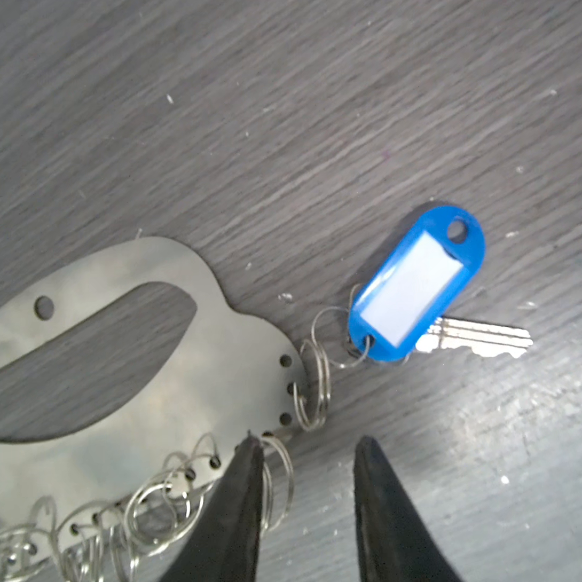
Tell me the distance from the camera to the blue tag.
1) 4.8 centimetres
2) 10.4 centimetres
3) 22.4 centimetres
2
To grasp the blue tag, what opening width is needed? Measure in centimeters.
2.2 centimetres
How far does the blue tag extend at its longest?
1) 2.4 centimetres
2) 4.9 centimetres
3) 19.8 centimetres
4) 9.8 centimetres
2
how far away is the silver key seen at (490, 340) from the camera in this shot
1) 5.1 centimetres
2) 22.3 centimetres
3) 10.6 centimetres
3
